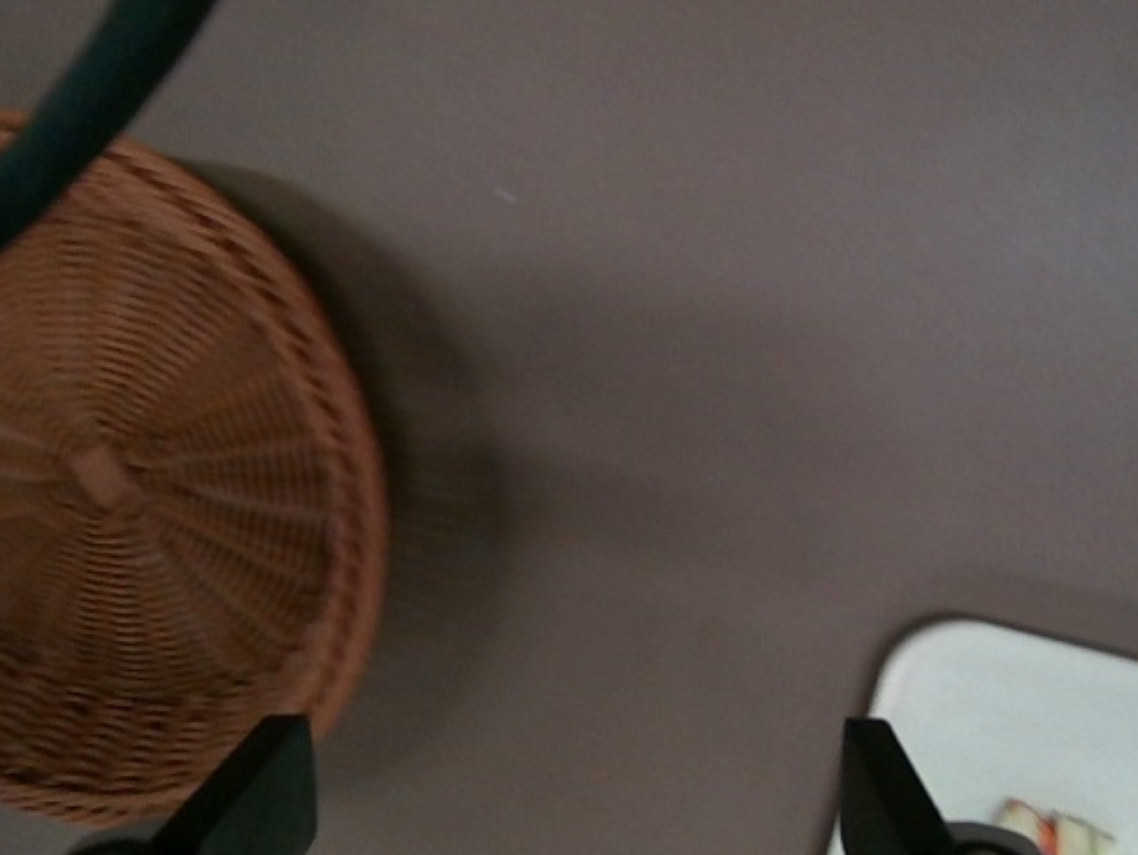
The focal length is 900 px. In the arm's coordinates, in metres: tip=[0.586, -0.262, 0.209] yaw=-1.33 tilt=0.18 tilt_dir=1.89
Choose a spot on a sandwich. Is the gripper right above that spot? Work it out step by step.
Sandwich: pixel (1057, 837)
Spot straight below the gripper: (707, 479)
Offset right in the image ≈ 0.143 m
Offset up in the image ≈ -0.144 m
Image right, in the arm's axes = (cos(yaw), sin(yaw)) = (cos(-1.33), sin(-1.33)) = (0.238, -0.971)
Image up, in the arm's axes = (-sin(yaw), cos(yaw)) = (0.971, 0.238)
Move = offset right × image right + offset up × image up = 0.143 × (0.238, -0.971) + (-0.144) × (0.971, 0.238) = (-0.106, -0.173) m
New position = tip + move = (0.586, -0.262) + (-0.106, -0.173) = (0.480, -0.435) m
Length of the move = √((-0.106)² + (-0.173)²) = 0.203 m
Lined up (within 0.02 m)? 0.203 ≥ 0.02, so no
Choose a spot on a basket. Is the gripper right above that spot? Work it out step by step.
Basket: pixel (112, 472)
Spot straight below the gripper: (707, 479)
Offset right in the image ≈ -0.257 m
Offset up in the image ≈ 0.000 m
Image right, in the arm's axes = (cos(yaw), sin(yaw)) = (cos(-1.33), sin(-1.33)) = (0.238, -0.971)
Image up, in the arm's axes = (-sin(yaw), cos(yaw)) = (0.971, 0.238)
Move = offset right × image right + offset up × image up = -0.257 × (0.238, -0.971) + 0.000 × (0.971, 0.238) = (-0.061, 0.250) m
New position = tip + move = (0.586, -0.262) + (-0.061, 0.250) = (0.525, -0.012) m
Length of the move = √((-0.061)² + 0.250²) = 0.257 m
Lined up (within 0.02 m)? 0.257 ≥ 0.02, so no
